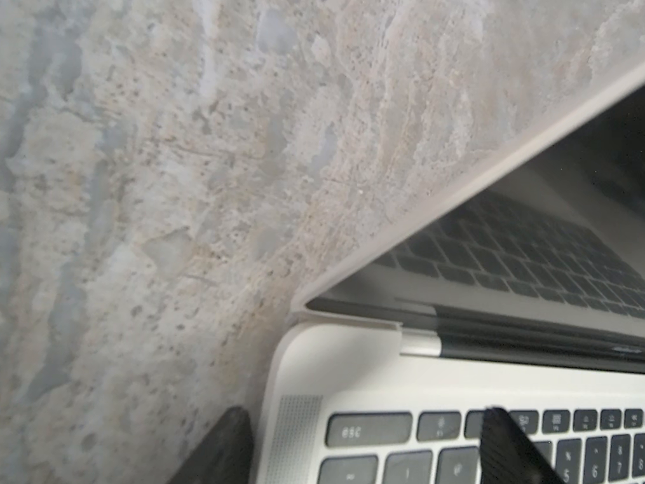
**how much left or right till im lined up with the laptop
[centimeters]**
right: 3 centimeters

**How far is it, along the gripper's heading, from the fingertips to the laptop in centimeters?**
~2 centimeters

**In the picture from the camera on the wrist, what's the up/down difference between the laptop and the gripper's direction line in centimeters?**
up: 1 centimeter

